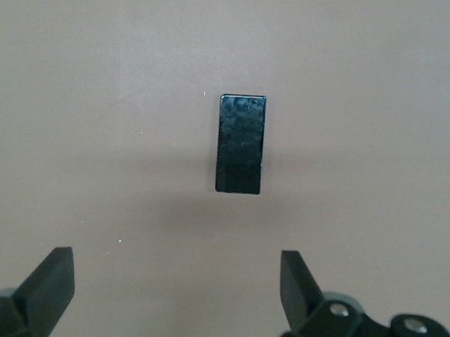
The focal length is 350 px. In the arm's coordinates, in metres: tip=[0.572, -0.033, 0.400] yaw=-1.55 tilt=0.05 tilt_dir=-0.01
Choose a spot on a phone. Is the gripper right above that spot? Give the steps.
Phone: pixel (242, 112)
Going straight down, the gripper lands at: (194, 151)
Gap right in the image ≈ 0.077 m
Gap up in the image ≈ 0.061 m
Image right, in the arm's axes = (cos(yaw), sin(yaw)) = (cos(-1.55), sin(-1.55)) = (0.021, -1.000)
Image up, in the arm's axes = (-sin(yaw), cos(yaw)) = (1.000, 0.021)
Move = gap right × image right + gap up × image up = 0.077 × (0.021, -1.000) + 0.061 × (1.000, 0.021) = (0.063, -0.076) m
Target = tip + move = (0.572, -0.033) + (0.063, -0.076) = (0.635, -0.109) m
Distance to move = √(0.063² + (-0.076)²) = 0.099 m
Lined up (within 0.02 m)? 0.099 ≥ 0.02, so no
